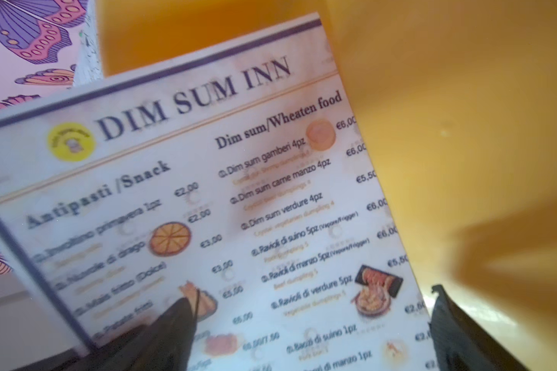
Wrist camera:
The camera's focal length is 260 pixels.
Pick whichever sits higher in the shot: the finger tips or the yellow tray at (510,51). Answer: the yellow tray at (510,51)
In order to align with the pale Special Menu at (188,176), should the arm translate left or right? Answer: left
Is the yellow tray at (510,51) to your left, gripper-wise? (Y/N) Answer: N
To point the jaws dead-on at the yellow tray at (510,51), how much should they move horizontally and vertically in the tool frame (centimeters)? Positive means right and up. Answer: [6, 8]
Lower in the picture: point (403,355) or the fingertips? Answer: point (403,355)
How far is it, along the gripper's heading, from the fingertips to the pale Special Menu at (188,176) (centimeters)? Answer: 3
